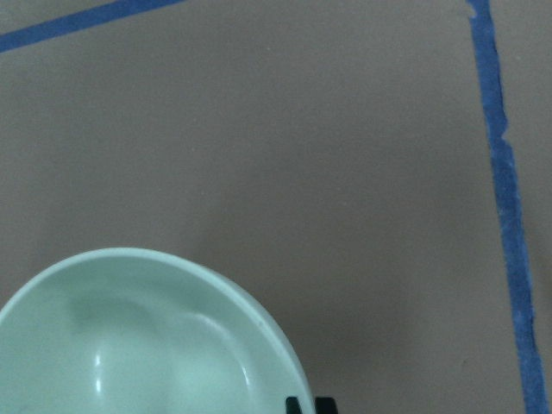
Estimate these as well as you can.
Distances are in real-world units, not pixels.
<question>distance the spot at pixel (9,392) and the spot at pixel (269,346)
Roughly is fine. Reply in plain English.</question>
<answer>The distance separating the spot at pixel (9,392) and the spot at pixel (269,346) is roughly 12 cm.</answer>
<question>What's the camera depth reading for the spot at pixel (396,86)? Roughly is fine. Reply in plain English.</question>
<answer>Seen from the camera, the spot at pixel (396,86) lies at a depth of 19 cm.</answer>
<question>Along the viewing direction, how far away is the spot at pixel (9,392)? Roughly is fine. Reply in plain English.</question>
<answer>The spot at pixel (9,392) appears at a camera distance of 18 cm.</answer>
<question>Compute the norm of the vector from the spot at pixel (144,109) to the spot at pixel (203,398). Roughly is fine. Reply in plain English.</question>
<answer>In the real scene, the spot at pixel (144,109) and the spot at pixel (203,398) are separated by 15 cm, point to point.</answer>
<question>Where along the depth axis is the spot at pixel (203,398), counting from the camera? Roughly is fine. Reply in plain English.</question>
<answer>The depth of the spot at pixel (203,398) is 19 cm.</answer>
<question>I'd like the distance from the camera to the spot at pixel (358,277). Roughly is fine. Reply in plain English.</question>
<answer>The spot at pixel (358,277) sits 20 cm from the camera.</answer>
